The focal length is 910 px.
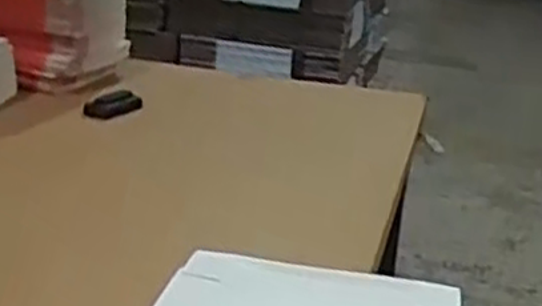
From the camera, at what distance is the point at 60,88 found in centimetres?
145.8

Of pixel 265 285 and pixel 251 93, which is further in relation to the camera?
pixel 251 93

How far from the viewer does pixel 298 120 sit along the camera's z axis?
1576 mm

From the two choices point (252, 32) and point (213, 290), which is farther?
point (252, 32)

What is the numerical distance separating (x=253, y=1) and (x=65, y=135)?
1.140 m

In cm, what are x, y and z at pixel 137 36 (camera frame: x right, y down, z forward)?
(-36.3, -31.8, 247.7)

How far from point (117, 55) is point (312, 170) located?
395mm

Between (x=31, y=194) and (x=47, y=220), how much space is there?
1.80 inches

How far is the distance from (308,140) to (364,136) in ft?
0.321

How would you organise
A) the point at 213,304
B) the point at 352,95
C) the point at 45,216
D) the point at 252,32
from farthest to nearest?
1. the point at 252,32
2. the point at 352,95
3. the point at 45,216
4. the point at 213,304

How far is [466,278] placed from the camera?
233.3cm

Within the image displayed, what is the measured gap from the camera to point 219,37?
2432 millimetres

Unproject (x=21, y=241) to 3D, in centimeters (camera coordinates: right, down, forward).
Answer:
(-35.0, 12.4, 129.3)

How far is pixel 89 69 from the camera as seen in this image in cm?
156.1

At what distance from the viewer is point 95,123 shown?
137.9 cm

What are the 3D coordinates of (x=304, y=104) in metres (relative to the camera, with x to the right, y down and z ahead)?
(0.058, -0.084, 1.560)

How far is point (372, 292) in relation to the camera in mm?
894

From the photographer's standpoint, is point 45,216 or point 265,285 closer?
point 265,285

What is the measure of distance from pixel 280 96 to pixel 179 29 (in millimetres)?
944

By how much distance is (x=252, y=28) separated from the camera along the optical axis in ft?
8.004

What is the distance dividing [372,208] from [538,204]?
4.219 feet

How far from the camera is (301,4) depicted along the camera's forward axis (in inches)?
95.42

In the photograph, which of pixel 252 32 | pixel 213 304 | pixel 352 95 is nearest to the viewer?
pixel 213 304
